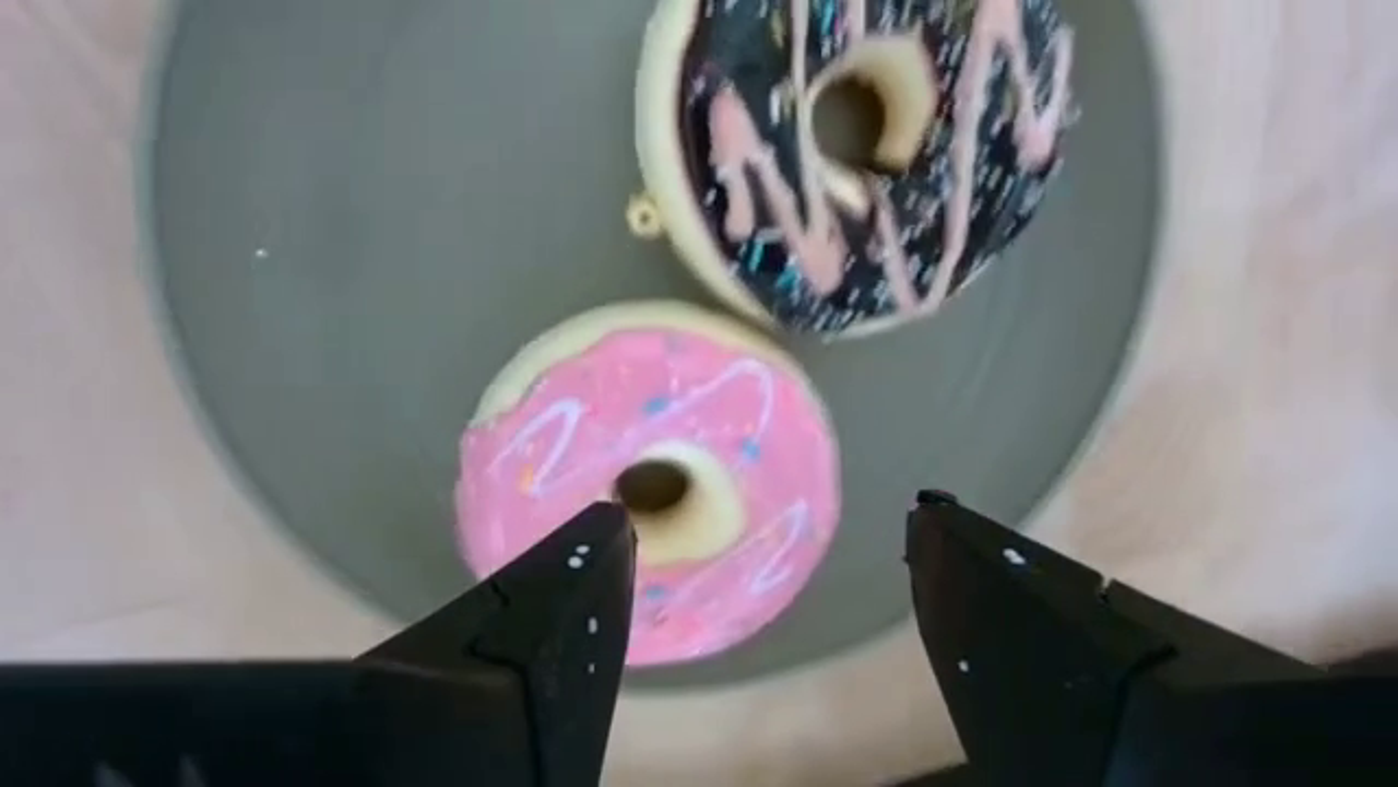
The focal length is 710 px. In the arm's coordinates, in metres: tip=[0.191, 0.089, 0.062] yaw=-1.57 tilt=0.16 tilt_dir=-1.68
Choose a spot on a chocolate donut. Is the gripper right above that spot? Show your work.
Chocolate donut: at (837, 248)
Going straight down, the gripper lands at: (732, 440)
Offset right in the picture ~ 0.021 m
Offset up in the picture ~ 0.035 m
Picture right, in the arm's axes = (cos(yaw), sin(yaw)) = (cos(-1.57), sin(-1.57)) = (0.001, -1.000)
Picture up, in the arm's axes = (-sin(yaw), cos(yaw)) = (1.000, 0.001)
Move = offset right * picture right + offset up * picture up = 0.021 * (0.001, -1.000) + 0.035 * (1.000, 0.001) = (0.035, -0.021) m
New position = tip + move = (0.191, 0.089) + (0.035, -0.021) = (0.226, 0.068) m
Length of the move = sqrt(0.035**2 + (-0.021)**2) = 0.041 m
Lined up (within 0.02 m)? 0.041 >= 0.02, so no
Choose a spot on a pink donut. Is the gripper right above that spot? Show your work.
Pink donut: at (662, 383)
Going straight down, the gripper lands at: (732, 440)
Offset right in the picture ~ -0.013 m
Offset up in the picture ~ 0.013 m
Picture right, in the arm's axes = (cos(yaw), sin(yaw)) = (cos(-1.57), sin(-1.57)) = (0.001, -1.000)
Picture up, in the arm's axes = (-sin(yaw), cos(yaw)) = (1.000, 0.001)
Move = offset right * picture right + offset up * picture up = -0.013 * (0.001, -1.000) + 0.013 * (1.000, 0.001) = (0.013, 0.013) m
New position = tip + move = (0.191, 0.089) + (0.013, 0.013) = (0.204, 0.102) m
Length of the move = sqrt(0.013**2 + 0.013**2) = 0.018 m
Lined up (within 0.02 m)? 0.018 < 0.02, so yes
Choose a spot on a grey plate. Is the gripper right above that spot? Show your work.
Grey plate: at (396, 178)
Going straight down, the gripper lands at: (732, 440)
Offset right in the picture ~ -0.063 m
Offset up in the picture ~ 0.046 m
Picture right, in the arm's axes = (cos(yaw), sin(yaw)) = (cos(-1.57), sin(-1.57)) = (0.001, -1.000)
Picture up, in the arm's axes = (-sin(yaw), cos(yaw)) = (1.000, 0.001)
Move = offset right * picture right + offset up * picture up = -0.063 * (0.001, -1.000) + 0.046 * (1.000, 0.001) = (0.046, 0.063) m
New position = tip + move = (0.191, 0.089) + (0.046, 0.063) = (0.237, 0.152) m
Length of the move = sqrt(0.046**2 + 0.063**2) = 0.078 m
Lined up (within 0.02 m)? 0.078 >= 0.02, so no
